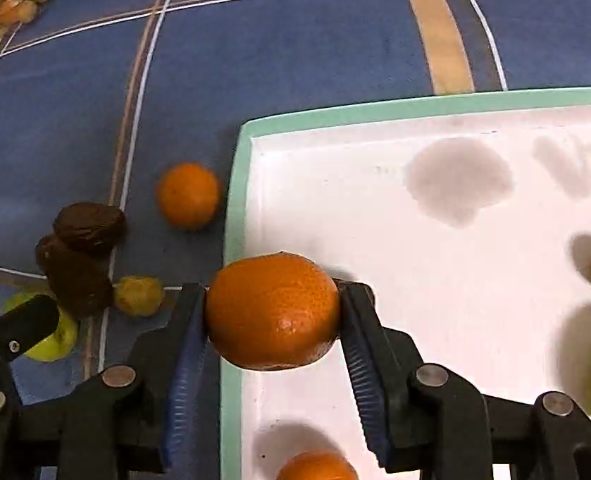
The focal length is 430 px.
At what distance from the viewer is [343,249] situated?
217 mm

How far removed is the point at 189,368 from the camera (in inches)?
3.57

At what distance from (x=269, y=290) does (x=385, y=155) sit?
0.147 meters

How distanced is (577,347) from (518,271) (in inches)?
2.04

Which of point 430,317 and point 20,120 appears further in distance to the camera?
point 20,120

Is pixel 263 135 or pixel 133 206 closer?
pixel 263 135

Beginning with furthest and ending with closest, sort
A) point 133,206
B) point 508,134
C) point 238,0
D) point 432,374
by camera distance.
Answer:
point 238,0 > point 133,206 > point 508,134 > point 432,374

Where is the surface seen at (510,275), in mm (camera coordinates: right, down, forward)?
(107, 20, 197)

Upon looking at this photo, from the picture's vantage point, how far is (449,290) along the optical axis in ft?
0.658

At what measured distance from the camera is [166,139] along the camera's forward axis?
0.850 feet

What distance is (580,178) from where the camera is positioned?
0.204 m

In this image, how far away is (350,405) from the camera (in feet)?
0.626

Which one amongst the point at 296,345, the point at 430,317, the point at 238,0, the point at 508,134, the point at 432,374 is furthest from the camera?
the point at 238,0

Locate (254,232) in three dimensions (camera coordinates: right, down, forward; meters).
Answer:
(-0.021, -0.004, 0.224)

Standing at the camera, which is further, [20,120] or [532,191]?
[20,120]

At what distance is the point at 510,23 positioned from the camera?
0.241 m

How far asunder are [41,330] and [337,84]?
8.25 inches

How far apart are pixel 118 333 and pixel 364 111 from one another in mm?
179

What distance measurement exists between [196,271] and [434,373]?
0.550 ft

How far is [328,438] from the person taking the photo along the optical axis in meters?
0.188

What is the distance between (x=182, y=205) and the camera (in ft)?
0.708

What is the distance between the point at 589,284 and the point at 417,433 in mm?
172

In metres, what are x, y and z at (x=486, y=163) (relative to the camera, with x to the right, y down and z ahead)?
(0.105, -0.039, 0.217)
